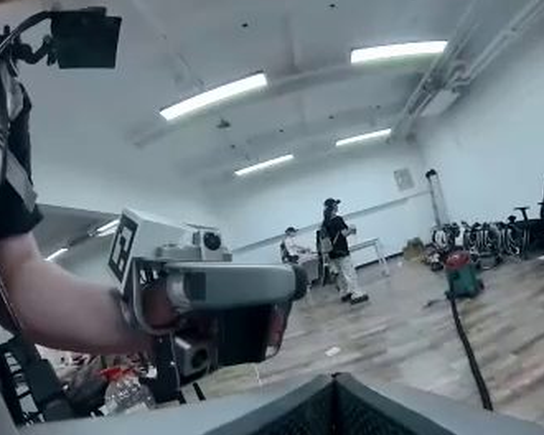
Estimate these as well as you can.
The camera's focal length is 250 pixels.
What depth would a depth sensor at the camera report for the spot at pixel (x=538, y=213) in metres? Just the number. 2.33
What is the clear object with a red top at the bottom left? A spray bottle
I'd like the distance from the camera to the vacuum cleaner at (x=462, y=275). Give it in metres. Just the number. 1.89
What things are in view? There are people, a hand-held device with a camera, a spray bottle, a table, a red and green machine, a black hose, and ceiling lights.
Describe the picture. A tilted view of a large white room with a wood-look floor, where an arm with a camera-fitted device is in the foreground and people are in the background.
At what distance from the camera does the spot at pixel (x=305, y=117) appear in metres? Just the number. 4.89
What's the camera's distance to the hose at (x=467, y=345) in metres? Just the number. 1.15
